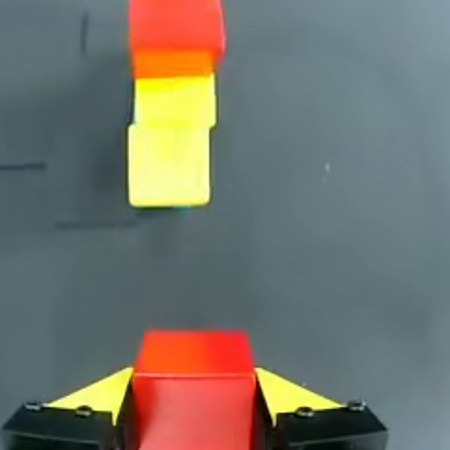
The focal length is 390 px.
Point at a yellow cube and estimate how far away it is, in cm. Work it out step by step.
Location: (167, 155)
Edge pixels: (127, 166), (210, 166)
Span in pixels = 210 − 127 = 83 px
Physical span ≈ 3.1 cm
Distance = focal length × physical span / span in pixels = 390 × 3.1 / 83 = 14.6 cm
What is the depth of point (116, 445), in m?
0.076
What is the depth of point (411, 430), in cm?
26.1
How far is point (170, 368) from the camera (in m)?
0.099
